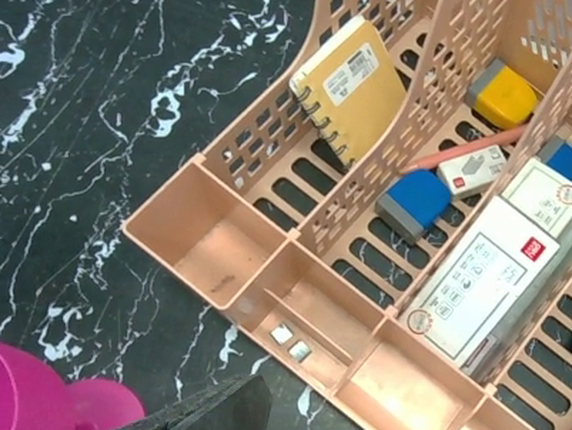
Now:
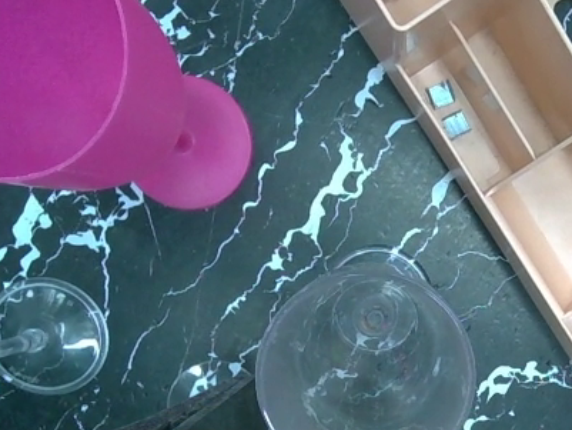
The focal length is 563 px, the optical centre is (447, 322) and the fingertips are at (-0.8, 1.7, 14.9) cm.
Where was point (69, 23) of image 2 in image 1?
out of view
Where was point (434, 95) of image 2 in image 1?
[276, 335]
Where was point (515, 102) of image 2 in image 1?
[339, 321]
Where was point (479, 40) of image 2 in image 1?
[298, 289]
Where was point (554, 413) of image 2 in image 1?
out of view
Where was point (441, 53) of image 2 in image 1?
[272, 306]
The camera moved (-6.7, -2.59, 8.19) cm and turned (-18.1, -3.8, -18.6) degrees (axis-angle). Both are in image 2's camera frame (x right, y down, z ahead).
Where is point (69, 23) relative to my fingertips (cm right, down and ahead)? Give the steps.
In image 1: out of view, so can't triangulate
Depth by eye ≈ 21.6 cm
Right of the camera ≈ -14.7 cm
Down from the camera ≈ -11.6 cm
From the fingertips = (right, down, depth) - fingertips = (-14.7, -11.6, 21.6) - (-0.8, 1.7, 14.9) = (-13.9, -13.3, 6.7) cm
Would the fingertips close on that exact spot? no
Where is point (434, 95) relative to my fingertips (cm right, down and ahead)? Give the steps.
In image 1: (276, 335)
Lens distortion: small
With the camera's turn undone = (276, 335) rotated by (18.1, 3.8, 18.6) degrees = (342, 104)
Parallax in x = 342 - 434 = -92 px
Pixels from centre = 342 - 447 = -105 px
Depth = (focal length * move right - pixels from centre * move ahead) / parallax = (563 * (-6.7) - (-105) * 8.19) / (-92) = (-3772.1 - (-859.95)) / (-92) = -2912.15 / (-92) = 31.7 cm
Right of the camera = (x - centre x) * depth / focal length = (434 - 447) * 31.7 / 563 = -0.7 cm
Down from the camera = (y - centre y) * depth / focal length = (95 - 322) * 31.7 / 563 = -12.8 cm
From the fingertips = (right, down, depth) - fingertips = (-0.7, -12.8, 31.7) - (-0.8, 1.7, 14.9) = (0.1, -14.5, 16.8) cm
Would the fingertips close on that exact spot? no
